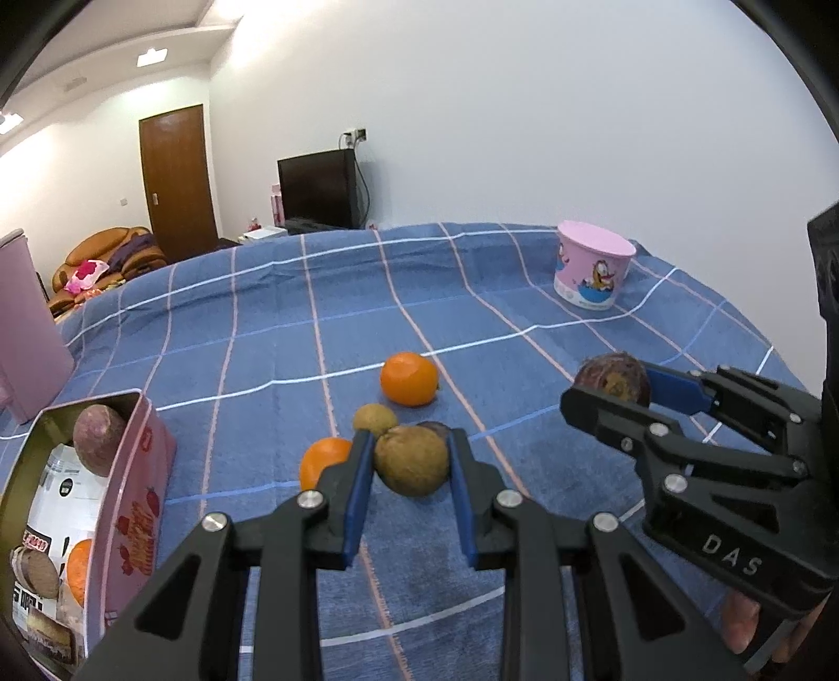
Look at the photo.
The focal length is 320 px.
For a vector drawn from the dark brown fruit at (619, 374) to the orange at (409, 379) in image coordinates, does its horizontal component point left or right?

left

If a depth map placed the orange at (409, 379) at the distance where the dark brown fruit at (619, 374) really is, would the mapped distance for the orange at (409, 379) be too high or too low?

too low

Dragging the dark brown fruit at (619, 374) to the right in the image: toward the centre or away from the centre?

away from the centre

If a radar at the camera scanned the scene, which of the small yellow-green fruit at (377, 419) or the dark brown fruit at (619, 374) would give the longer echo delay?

the small yellow-green fruit

